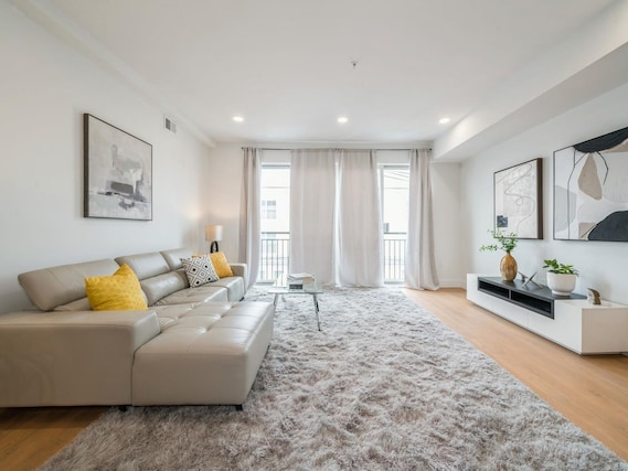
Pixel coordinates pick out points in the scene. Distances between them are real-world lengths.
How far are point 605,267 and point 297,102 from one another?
12.0ft

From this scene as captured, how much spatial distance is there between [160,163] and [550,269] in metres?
4.72

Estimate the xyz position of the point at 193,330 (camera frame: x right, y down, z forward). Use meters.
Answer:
(-0.79, 0.63, 1.82)

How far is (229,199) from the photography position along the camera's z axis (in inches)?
202

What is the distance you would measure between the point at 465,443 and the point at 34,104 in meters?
3.49

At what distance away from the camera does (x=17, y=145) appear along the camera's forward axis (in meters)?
1.91

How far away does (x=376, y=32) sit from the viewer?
2.21 m

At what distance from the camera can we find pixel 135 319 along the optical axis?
1.60m

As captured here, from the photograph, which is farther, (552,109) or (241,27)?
(552,109)

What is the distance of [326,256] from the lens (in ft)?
16.7

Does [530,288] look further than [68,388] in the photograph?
Yes

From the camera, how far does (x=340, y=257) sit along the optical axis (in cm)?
508

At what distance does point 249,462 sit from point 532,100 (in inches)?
141

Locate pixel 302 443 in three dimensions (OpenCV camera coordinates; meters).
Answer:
(-0.05, 1.05, 1.37)

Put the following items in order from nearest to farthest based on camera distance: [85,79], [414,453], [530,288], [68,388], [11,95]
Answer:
[414,453]
[68,388]
[11,95]
[85,79]
[530,288]

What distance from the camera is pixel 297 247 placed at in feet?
16.6

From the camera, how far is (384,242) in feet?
17.5

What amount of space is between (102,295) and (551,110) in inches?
173

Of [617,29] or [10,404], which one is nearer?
[10,404]

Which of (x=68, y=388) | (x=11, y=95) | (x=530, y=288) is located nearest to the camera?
(x=68, y=388)

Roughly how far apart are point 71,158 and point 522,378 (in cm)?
394

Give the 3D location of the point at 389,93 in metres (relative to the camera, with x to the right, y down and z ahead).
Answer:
(0.88, -1.67, 3.19)

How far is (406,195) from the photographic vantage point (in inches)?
208
